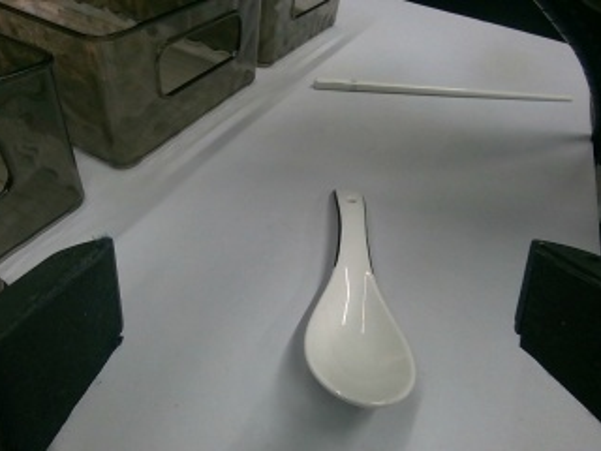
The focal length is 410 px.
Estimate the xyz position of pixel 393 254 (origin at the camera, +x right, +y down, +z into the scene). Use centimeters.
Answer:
(5.0, 1.6, 22.2)

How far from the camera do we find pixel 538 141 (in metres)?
0.331

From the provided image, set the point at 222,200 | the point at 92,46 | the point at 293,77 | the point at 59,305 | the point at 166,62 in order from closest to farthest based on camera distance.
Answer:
the point at 59,305 → the point at 92,46 → the point at 222,200 → the point at 166,62 → the point at 293,77

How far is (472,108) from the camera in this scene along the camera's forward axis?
353mm

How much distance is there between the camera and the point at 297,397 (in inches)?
6.32

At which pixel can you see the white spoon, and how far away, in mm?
[359,329], 183 mm

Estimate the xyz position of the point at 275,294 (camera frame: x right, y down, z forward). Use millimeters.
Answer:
(-12, 32, 193)

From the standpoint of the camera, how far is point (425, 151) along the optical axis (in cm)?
29.7

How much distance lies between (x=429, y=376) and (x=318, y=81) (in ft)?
0.807

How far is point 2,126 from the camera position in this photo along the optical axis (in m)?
0.153

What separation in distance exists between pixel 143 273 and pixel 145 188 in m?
0.059

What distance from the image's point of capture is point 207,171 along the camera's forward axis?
9.63 inches

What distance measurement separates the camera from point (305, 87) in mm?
335

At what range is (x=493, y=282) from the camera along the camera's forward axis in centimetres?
21.9

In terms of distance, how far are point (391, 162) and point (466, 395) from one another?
157 mm

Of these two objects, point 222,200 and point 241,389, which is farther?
point 222,200

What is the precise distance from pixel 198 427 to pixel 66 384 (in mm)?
92

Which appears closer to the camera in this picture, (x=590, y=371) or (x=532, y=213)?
(x=590, y=371)
